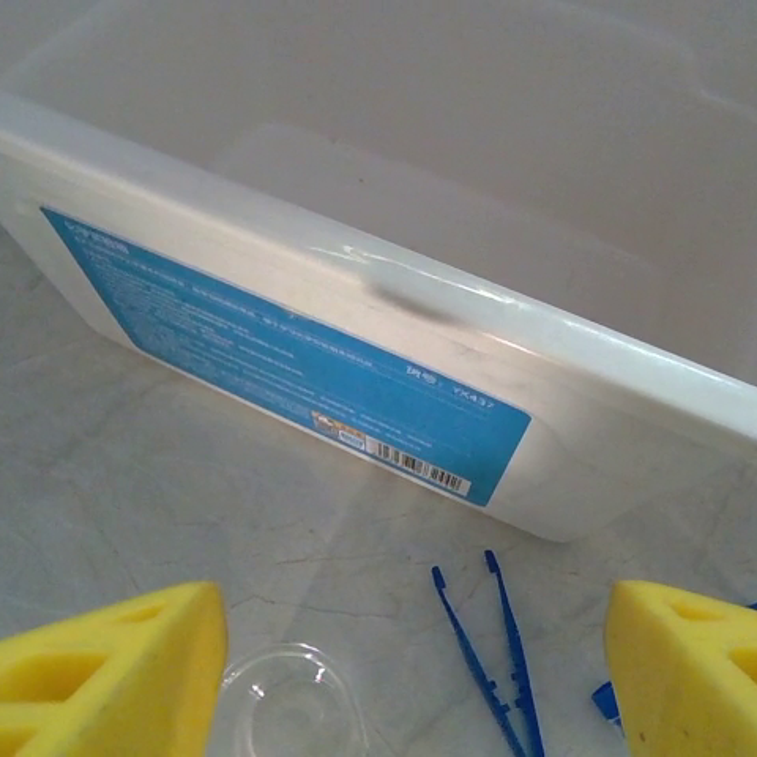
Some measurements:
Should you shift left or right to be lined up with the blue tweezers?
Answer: Right
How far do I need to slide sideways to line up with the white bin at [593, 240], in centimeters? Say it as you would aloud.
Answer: Right by eleven centimetres
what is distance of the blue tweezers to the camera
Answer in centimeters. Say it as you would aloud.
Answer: Twenty-four centimetres
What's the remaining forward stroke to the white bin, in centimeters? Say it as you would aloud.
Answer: Thirty centimetres
